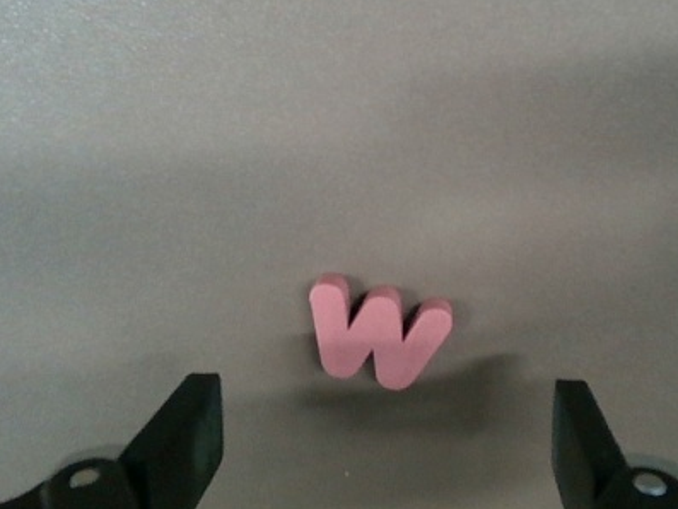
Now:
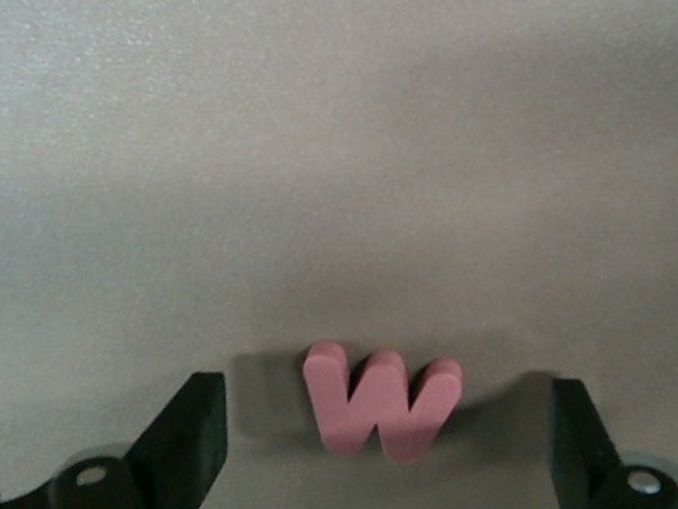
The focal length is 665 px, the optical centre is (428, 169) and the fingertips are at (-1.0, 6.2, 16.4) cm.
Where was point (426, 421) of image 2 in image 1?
[418, 349]
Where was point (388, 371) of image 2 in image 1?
[386, 304]
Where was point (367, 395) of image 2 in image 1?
[365, 325]
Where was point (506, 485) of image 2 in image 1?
[494, 435]
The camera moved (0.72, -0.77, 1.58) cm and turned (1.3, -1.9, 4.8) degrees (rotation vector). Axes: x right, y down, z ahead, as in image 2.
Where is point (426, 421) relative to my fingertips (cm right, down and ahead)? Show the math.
Match in image 1: (418, 349)
Lens distortion: small
Corrected for the turn = (418, 349) rotated by (-1.3, 1.9, -4.8) degrees = (456, 365)
Shift in y = 365 - 421 = -56 px
Pixels from centre = 365 - 169 = 196 px
Depth = (focal length * move down - pixels from centre * move ahead) / shift = (665 * (-0.77) - 196 * 1.58) / (-56) = (-512.05 - 309.68) / (-56) = -821.73 / (-56) = 14.7 cm
Right of the camera = (x - centre x) * depth / focal length = (426 - 428) * 14.7 / 665 = 0.0 cm
Down from the camera = (y - centre y) * depth / focal length = (421 - 169) * 14.7 / 665 = 5.6 cm
From the fingertips = (right, down, depth) - fingertips = (0.0, 5.6, 14.7) - (-1.0, 6.2, 16.4) = (1.0, -0.6, -1.7) cm
If I closed now, would that point be between the fingertips? yes
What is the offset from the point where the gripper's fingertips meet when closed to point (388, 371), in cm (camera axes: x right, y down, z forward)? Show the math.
Match in image 1: (386, 304)
Lens distortion: small
Corrected for the turn = (386, 304) rotated by (-1.3, 1.9, -4.8) degrees = (420, 322)
Shift in y = 322 - 371 = -49 px
Pixels from centre = 322 - 169 = 153 px
Depth = (focal length * move down - pixels from centre * move ahead) / shift = (665 * (-0.77) - 153 * 1.58) / (-49) = (-512.05 - 241.74) / (-49) = -753.79 / (-49) = 15.4 cm
Right of the camera = (x - centre x) * depth / focal length = (388 - 428) * 15.4 / 665 = -0.9 cm
Down from the camera = (y - centre y) * depth / focal length = (371 - 169) * 15.4 / 665 = 4.7 cm
From the fingertips = (right, down, depth) - fingertips = (-0.9, 4.7, 15.4) - (-1.0, 6.2, 16.4) = (0.1, -1.5, -1.0) cm
If I closed now, would that point be between the fingertips? maybe
